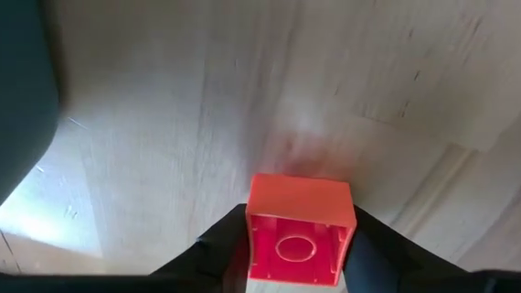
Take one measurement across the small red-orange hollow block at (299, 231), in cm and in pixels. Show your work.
Physical span: about 3.5 cm
Edge pixels: (296, 283), (304, 178)
Apparent span = sqrt((304 - 296)^2 + (283 - 178)^2) = 105 px
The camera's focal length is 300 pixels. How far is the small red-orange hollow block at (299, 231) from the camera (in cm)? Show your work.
Depth = focal length * physical span / apparent span = 300 * 3.5 / 105 = 10.0 cm
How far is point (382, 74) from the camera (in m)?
0.080
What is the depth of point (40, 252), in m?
0.166
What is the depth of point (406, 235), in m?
0.112
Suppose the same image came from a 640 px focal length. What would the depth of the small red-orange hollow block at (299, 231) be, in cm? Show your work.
Depth = focal length * physical span / apparent span = 640 * 3.5 / 105 = 21.3 cm
